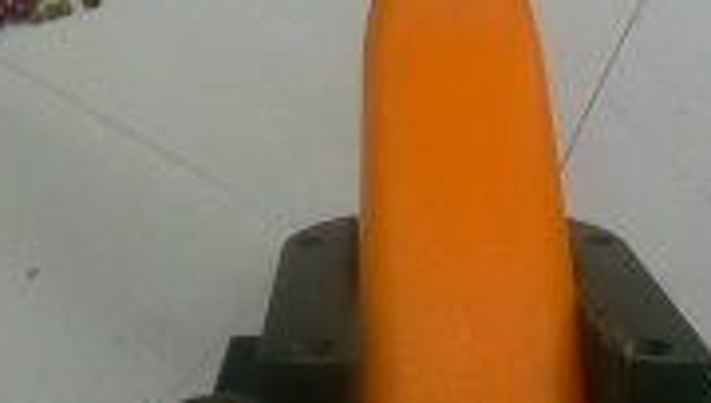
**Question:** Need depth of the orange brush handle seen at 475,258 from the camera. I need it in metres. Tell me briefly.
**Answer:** Somewhere near 0.088 m.

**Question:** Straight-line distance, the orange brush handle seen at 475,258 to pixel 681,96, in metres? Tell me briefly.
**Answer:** ~0.186 m

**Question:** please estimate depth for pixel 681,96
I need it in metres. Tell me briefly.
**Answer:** It's about 0.250 m away.

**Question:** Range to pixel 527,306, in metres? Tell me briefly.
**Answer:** It's roughly 0.085 m from the lens.

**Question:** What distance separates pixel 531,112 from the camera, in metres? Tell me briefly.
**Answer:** Looks like 0.098 m.

